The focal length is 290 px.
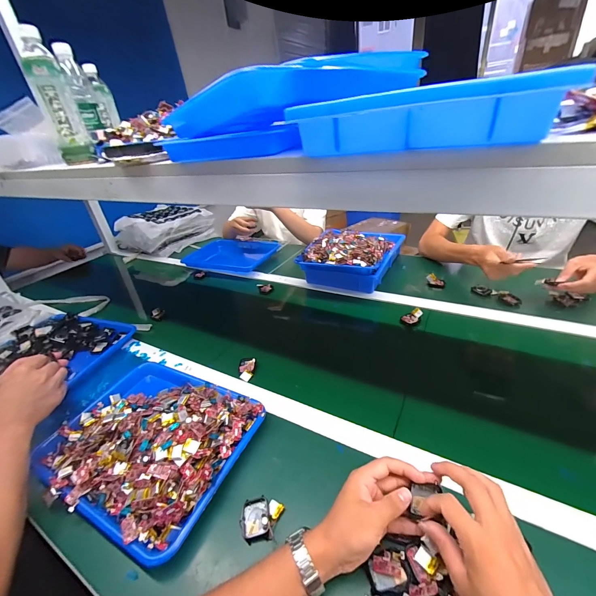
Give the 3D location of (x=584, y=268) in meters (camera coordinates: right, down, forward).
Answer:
(0.639, -0.066, 0.656)

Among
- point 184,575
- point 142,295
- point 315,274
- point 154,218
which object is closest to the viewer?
point 184,575

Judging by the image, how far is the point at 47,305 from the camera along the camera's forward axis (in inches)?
37.83

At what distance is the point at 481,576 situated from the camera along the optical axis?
10.03 inches

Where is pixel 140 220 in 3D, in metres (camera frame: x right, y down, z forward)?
(-0.627, -0.307, 1.170)

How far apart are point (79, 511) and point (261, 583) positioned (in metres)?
0.286

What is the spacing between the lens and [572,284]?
0.645 metres

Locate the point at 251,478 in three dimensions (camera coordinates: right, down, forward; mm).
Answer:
(-72, 282, 459)

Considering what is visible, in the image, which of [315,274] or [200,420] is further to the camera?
[315,274]

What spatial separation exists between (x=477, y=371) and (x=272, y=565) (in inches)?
37.29

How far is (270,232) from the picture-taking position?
4.430 ft

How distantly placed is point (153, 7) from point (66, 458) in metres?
2.070

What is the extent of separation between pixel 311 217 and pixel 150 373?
32.80 inches

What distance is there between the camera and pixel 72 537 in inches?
15.91

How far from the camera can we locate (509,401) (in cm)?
97.2

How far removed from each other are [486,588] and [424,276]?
2.426ft

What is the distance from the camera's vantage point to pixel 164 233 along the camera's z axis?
3.961 ft

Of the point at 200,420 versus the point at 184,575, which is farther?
the point at 200,420

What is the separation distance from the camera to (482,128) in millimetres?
220

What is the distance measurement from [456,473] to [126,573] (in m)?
0.399

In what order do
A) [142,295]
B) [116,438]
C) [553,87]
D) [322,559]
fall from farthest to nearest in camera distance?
[142,295], [116,438], [322,559], [553,87]

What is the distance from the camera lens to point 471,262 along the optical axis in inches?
31.52

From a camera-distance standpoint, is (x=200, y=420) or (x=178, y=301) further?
(x=178, y=301)
